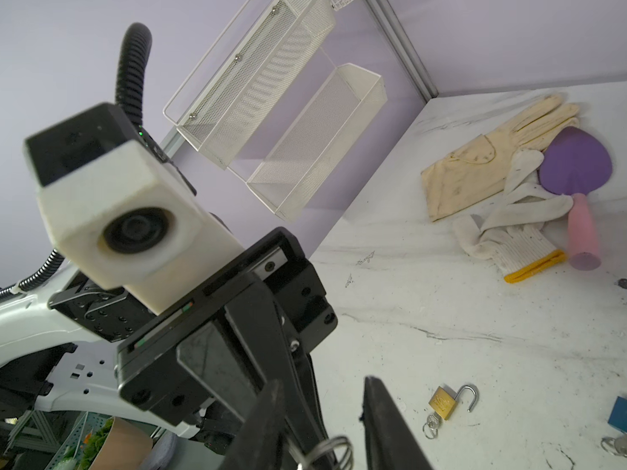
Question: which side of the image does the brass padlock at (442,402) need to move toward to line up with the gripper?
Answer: Left

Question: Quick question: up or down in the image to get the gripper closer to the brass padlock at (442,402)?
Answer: Down

